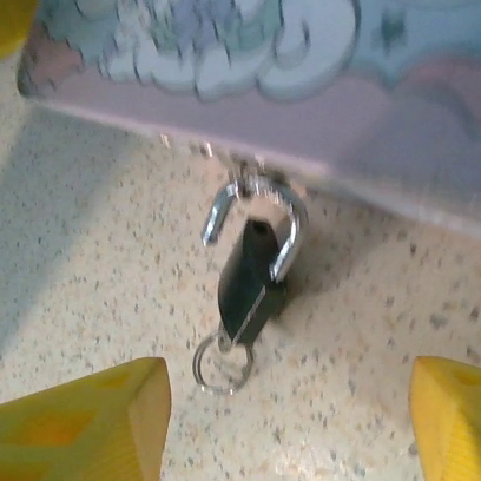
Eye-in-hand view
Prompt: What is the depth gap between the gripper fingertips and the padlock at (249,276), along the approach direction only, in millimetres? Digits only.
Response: 50

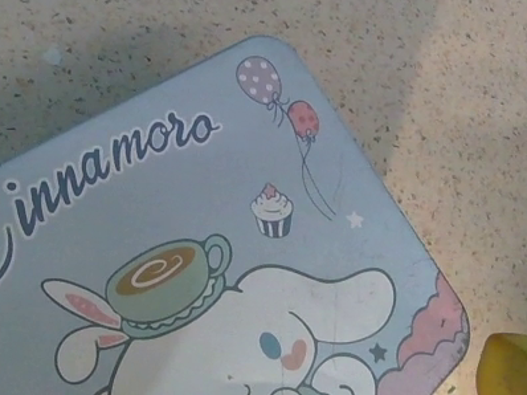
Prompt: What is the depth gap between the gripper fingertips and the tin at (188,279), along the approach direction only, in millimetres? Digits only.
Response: 47

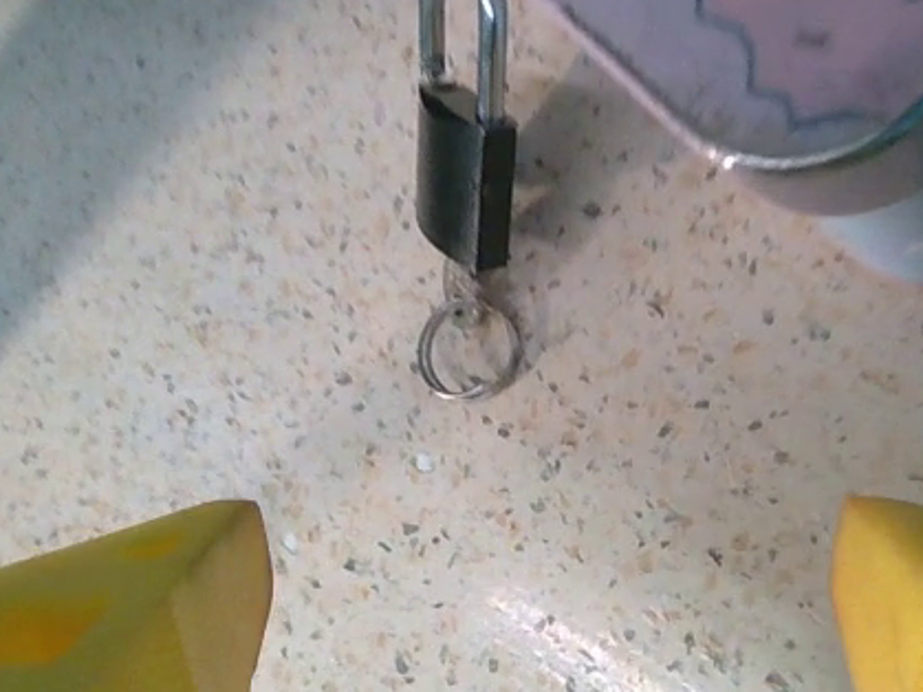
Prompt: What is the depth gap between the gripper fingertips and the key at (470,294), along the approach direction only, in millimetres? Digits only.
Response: 88

